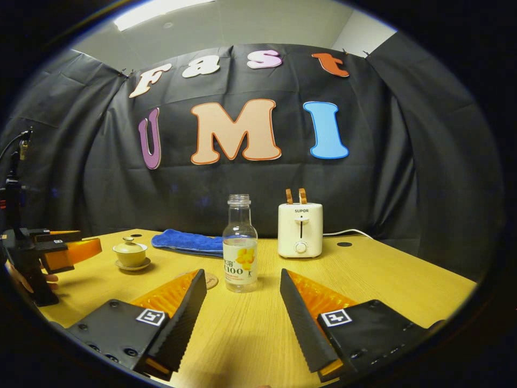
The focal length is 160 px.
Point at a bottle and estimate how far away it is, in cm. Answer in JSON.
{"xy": [238, 232], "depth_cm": 26.6}
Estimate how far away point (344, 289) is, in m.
0.220
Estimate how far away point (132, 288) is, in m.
0.210
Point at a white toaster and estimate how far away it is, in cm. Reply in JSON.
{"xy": [301, 216], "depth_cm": 41.2}
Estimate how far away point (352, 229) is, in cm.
59.5
